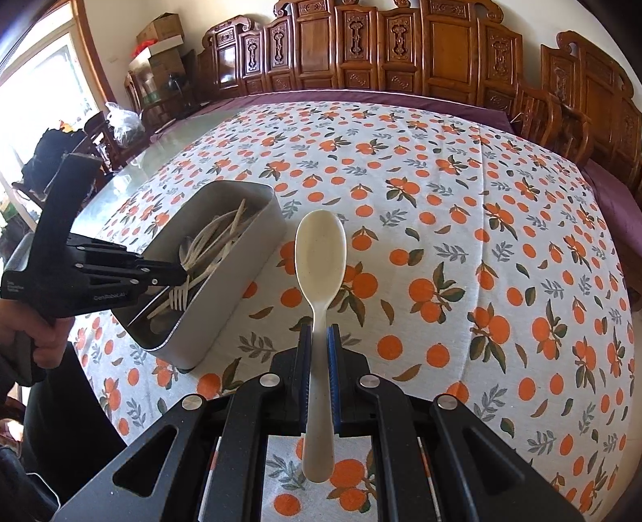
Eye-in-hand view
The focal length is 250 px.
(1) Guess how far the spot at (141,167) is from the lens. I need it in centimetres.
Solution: Looks like 58.9 centimetres.
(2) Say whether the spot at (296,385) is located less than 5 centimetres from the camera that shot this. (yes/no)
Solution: no
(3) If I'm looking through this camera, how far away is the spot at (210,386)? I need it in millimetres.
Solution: Close to 185 millimetres.
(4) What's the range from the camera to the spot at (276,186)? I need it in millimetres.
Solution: Roughly 352 millimetres from the viewpoint.
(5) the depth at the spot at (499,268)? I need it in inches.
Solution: The camera is 8.4 inches from the spot at (499,268).
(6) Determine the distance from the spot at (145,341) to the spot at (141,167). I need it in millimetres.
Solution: Around 666 millimetres.
